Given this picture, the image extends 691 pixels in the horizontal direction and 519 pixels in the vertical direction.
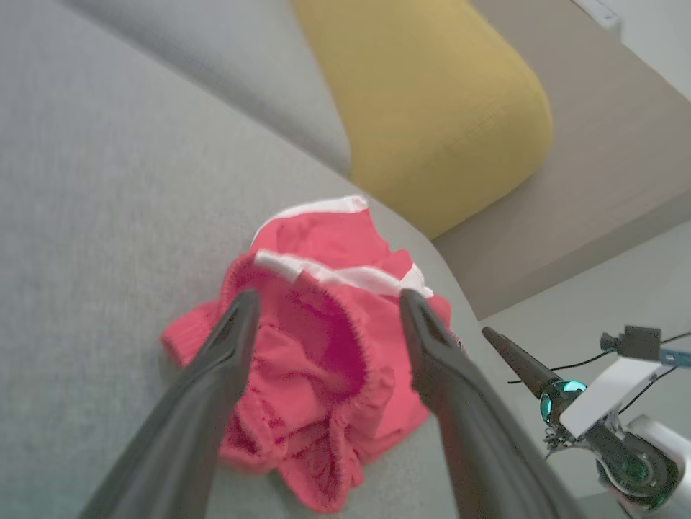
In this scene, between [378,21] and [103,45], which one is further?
[378,21]

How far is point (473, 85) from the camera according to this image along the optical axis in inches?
25.16

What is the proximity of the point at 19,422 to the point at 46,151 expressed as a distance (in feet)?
0.414

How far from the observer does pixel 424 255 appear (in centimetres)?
64.0

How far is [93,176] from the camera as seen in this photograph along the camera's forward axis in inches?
6.80

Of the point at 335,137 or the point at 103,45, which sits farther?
the point at 335,137

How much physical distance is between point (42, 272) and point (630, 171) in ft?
3.074

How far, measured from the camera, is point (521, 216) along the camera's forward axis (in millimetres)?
823

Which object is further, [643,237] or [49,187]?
[643,237]

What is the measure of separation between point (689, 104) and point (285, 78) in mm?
767

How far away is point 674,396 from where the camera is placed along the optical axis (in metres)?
0.782

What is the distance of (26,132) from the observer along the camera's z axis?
0.157 meters

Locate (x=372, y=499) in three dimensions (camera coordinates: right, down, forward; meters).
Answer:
(0.017, 0.148, 0.209)

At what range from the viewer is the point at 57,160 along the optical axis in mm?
162

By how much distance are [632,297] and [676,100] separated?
1.479 feet

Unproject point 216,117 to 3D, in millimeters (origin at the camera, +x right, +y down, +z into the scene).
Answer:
(-120, -132, 323)

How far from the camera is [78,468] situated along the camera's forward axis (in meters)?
0.109
